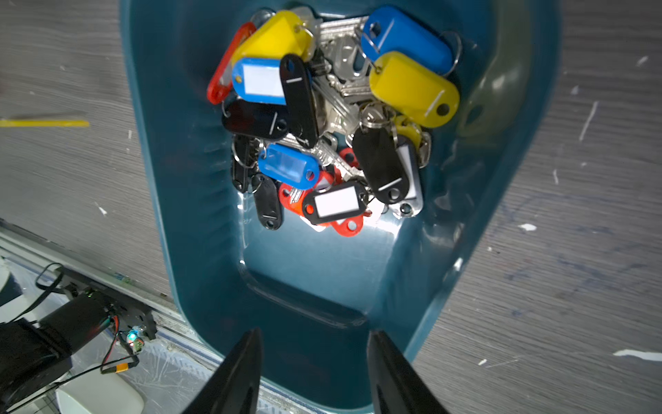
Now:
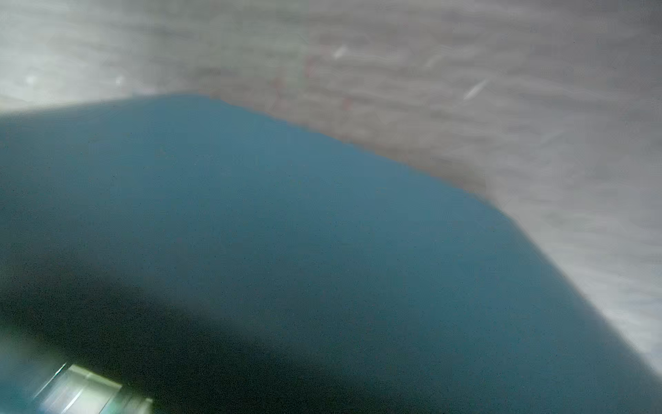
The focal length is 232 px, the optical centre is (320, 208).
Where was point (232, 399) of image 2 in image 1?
on the gripper
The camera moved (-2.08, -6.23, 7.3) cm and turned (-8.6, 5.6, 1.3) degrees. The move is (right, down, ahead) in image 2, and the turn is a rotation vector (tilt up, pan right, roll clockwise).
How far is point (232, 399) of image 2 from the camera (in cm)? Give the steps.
Match in image 1: it moves with the camera, so can't triangulate
Estimated depth ≈ 3.0 cm
